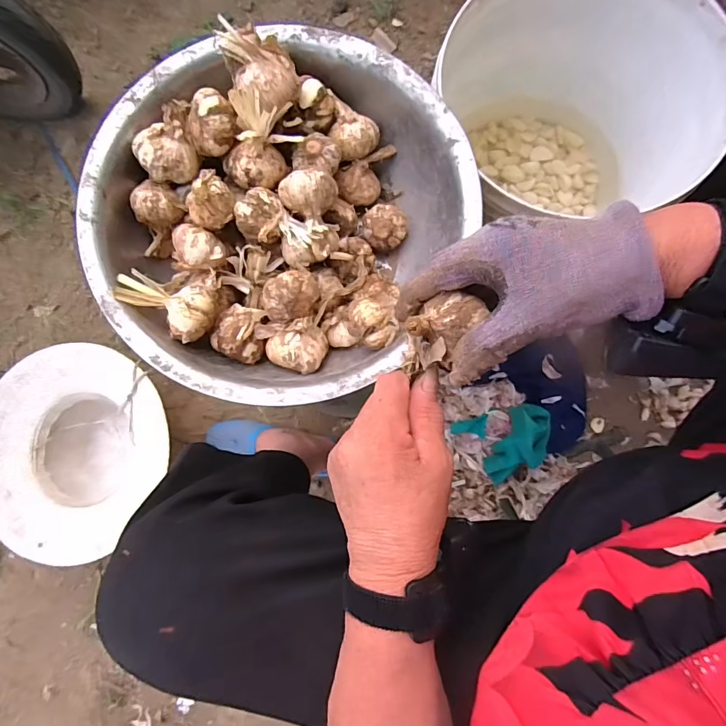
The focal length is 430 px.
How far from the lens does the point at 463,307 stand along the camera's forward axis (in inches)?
10.59

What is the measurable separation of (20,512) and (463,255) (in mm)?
793

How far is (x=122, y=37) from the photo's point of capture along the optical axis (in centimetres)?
87.7

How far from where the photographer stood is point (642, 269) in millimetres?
217

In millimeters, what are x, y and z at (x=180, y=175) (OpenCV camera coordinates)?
(-163, -168, 381)

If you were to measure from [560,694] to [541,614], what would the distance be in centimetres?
5.1

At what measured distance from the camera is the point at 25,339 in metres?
0.809

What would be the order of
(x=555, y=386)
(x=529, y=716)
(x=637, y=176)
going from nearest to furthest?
1. (x=529, y=716)
2. (x=637, y=176)
3. (x=555, y=386)

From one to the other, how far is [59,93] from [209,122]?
0.610 m

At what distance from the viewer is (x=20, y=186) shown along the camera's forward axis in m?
0.828

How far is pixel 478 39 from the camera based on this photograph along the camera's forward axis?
50.5 centimetres

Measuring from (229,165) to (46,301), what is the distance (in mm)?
668

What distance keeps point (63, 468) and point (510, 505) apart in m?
0.775

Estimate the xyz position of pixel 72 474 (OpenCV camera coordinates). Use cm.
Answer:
(-52.9, 20.3, 77.5)

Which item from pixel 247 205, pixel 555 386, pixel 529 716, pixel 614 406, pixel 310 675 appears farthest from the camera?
pixel 614 406

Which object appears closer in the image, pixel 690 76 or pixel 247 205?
pixel 247 205

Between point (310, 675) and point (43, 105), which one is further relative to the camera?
point (43, 105)

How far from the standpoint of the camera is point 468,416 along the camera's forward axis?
698 mm

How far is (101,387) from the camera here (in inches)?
27.66

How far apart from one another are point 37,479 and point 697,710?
843 millimetres

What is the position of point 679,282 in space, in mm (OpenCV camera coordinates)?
(165, -42, 223)

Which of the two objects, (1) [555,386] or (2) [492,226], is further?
(1) [555,386]

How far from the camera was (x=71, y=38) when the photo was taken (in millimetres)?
885
